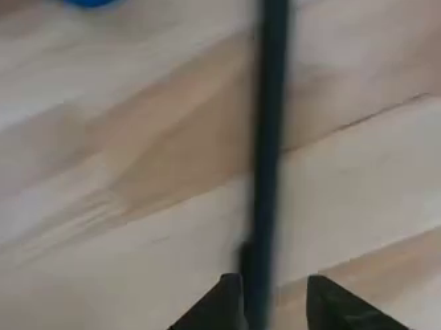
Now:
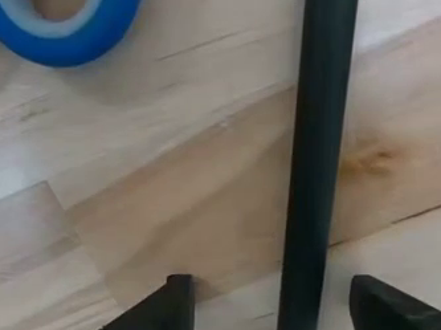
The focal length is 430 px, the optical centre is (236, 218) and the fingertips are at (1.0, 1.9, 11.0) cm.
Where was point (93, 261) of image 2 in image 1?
[105, 166]
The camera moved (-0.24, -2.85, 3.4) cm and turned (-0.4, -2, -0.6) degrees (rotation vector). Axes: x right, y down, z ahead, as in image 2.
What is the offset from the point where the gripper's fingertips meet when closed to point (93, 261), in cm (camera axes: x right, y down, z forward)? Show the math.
Match in image 1: (105, 166)
Lens distortion: small
With the camera's turn undone = (105, 166) rotated by (0.4, 2, 0.6) degrees = (122, 162)
Parallax in y = 162 − 261 = -99 px
Pixels from centre = 162 − 218 = -56 px
Depth = (focal length × move down − pixels from centre × move ahead) / parallax = (430 × (-2.85) − (-56) × 3.4) / (-99) = (-1225.5 − (-190.4)) / (-99) = -1035.1 / (-99) = 10.5 cm
Right of the camera = (x − centre x) × depth / focal length = (93 − 236) × 10.5 / 430 = -3.5 cm
Down from the camera = (y − centre y) × depth / focal length = (261 − 218) × 10.5 / 430 = 1.1 cm
Offset = (right, down, depth) − fingertips = (-3.5, 1.1, 10.5) − (1.0, 1.9, 11.0) = (-4.5, -0.8, -0.5) cm
Between the fingers? maybe
